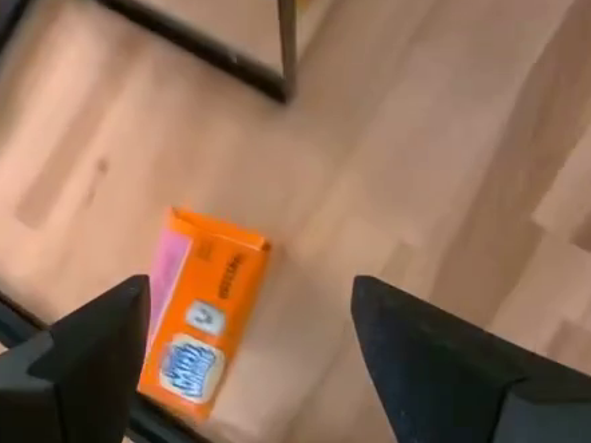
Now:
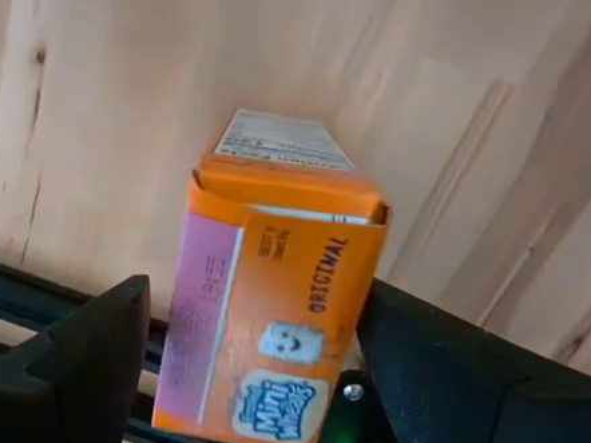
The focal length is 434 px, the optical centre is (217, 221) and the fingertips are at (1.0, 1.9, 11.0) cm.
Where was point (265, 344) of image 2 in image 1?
[190, 315]
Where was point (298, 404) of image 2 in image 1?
[204, 367]
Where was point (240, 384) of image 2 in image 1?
[170, 344]
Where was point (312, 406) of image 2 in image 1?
[212, 370]
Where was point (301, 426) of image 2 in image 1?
[203, 386]
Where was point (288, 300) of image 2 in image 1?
[208, 287]
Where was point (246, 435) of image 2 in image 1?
[166, 388]
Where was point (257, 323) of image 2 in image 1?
[188, 299]
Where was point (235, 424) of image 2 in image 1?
[161, 377]
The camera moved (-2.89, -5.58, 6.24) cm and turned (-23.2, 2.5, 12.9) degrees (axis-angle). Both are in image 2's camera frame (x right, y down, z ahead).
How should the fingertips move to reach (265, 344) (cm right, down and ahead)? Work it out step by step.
Match in image 1: (190, 315)
Lens distortion: small
Corrected for the turn = (190, 315) rotated by (23.2, -2.5, -12.9) degrees = (173, 144)
Shift in y = 144 − 344 = -200 px
Pixels from centre = 144 − 221 = -77 px
Depth = (focal length × move down − pixels from centre × move ahead) ÷ shift = (434 × (-5.58) − (-77) × 6.24) ÷ (-200) = (-2421.72 − (-480.48)) ÷ (-200) = -1941.24 ÷ (-200) = 9.7 cm
Right of the camera = (x − centre x) × depth ÷ focal length = (265 − 217) × 9.7 ÷ 434 = 1.1 cm
Down from the camera = (y − centre y) × depth ÷ focal length = (344 − 221) × 9.7 ÷ 434 = 2.7 cm
From the fingertips = (right, down, depth) − fingertips = (1.1, 2.7, 9.7) − (1.0, 1.9, 11.0) = (0.1, 0.8, -1.3) cm
Between the fingers? yes
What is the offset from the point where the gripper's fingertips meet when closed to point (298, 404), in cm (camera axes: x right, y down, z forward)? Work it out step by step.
Match in image 1: (204, 367)
Lens distortion: small
Corrected for the turn = (204, 367) rotated by (23.2, -2.5, -12.9) degrees = (198, 189)
Shift in y = 189 − 404 = -215 px
Pixels from centre = 189 − 221 = -32 px
Depth = (focal length × move down − pixels from centre × move ahead) ÷ shift = (434 × (-5.58) − (-32) × 6.24) ÷ (-215) = (-2421.72 − (-199.68)) ÷ (-215) = -2222.04 ÷ (-215) = 10.3 cm
Right of the camera = (x − centre x) × depth ÷ focal length = (298 − 217) × 10.3 ÷ 434 = 1.9 cm
Down from the camera = (y − centre y) × depth ÷ focal length = (404 − 221) × 10.3 ÷ 434 = 4.3 cm
From the fingertips = (right, down, depth) − fingertips = (1.9, 4.3, 10.3) − (1.0, 1.9, 11.0) = (0.9, 2.4, -0.7) cm
Between the fingers? no
